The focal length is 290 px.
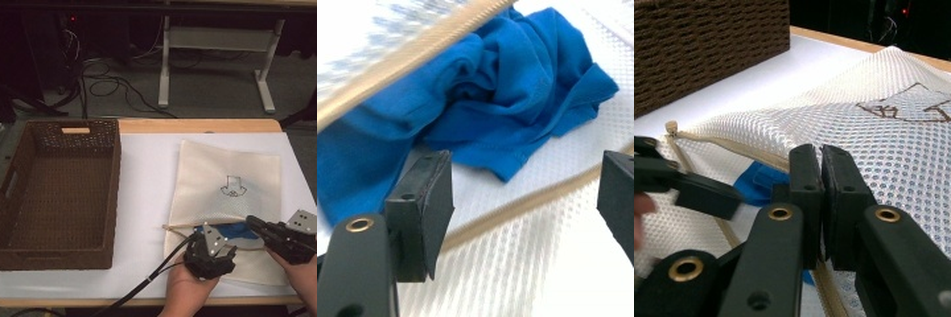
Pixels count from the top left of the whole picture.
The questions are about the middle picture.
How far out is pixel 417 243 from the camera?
0.070 m

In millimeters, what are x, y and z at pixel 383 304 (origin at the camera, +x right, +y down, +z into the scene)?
(-14, 23, 47)

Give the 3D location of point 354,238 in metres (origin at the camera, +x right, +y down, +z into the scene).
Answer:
(-0.024, 0.016, 0.061)

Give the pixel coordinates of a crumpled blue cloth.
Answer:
[483,99]

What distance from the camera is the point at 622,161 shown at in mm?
92

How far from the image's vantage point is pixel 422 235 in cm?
7.0

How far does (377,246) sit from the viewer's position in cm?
5.8

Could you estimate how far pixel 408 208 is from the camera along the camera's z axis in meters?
0.067

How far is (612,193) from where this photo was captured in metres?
0.094

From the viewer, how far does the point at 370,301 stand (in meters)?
0.047

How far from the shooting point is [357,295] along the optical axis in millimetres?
48
